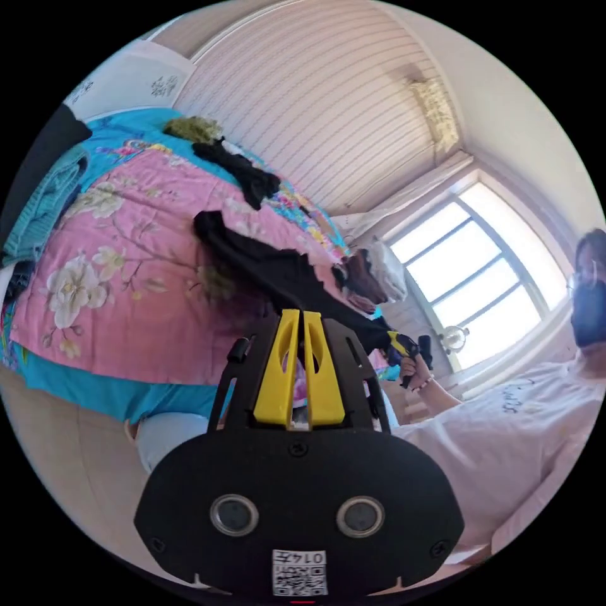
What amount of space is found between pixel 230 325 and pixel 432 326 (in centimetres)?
220.3

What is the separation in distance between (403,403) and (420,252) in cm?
211.6

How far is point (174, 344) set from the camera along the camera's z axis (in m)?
0.286

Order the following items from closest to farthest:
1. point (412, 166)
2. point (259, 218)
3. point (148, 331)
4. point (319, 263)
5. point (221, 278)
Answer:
point (148, 331) < point (221, 278) < point (259, 218) < point (319, 263) < point (412, 166)

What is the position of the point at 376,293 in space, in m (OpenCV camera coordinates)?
(0.463, -0.104, 1.116)

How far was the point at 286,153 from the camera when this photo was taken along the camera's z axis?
5.497 ft

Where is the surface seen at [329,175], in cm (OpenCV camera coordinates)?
(31.6, -184.0, 203.1)

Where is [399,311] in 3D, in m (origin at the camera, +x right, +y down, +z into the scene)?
(1.203, 0.032, 2.118)

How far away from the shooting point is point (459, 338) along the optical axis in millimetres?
1585

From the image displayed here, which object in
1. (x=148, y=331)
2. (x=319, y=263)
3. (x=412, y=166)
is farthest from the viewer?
(x=412, y=166)

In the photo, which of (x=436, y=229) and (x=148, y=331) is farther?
(x=436, y=229)

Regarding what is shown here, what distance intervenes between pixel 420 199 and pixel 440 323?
189.4 cm

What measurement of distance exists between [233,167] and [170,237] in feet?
2.746

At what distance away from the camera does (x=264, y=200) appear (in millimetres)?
1015

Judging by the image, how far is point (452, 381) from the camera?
56.46 inches

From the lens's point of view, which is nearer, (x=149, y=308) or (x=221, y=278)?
(x=149, y=308)

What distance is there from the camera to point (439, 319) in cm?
193.2

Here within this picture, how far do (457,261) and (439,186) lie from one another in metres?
1.255

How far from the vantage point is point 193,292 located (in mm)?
368

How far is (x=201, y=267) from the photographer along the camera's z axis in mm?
408

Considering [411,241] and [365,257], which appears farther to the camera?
[411,241]

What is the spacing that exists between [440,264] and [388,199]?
1.267m

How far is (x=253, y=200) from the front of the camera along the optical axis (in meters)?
0.815
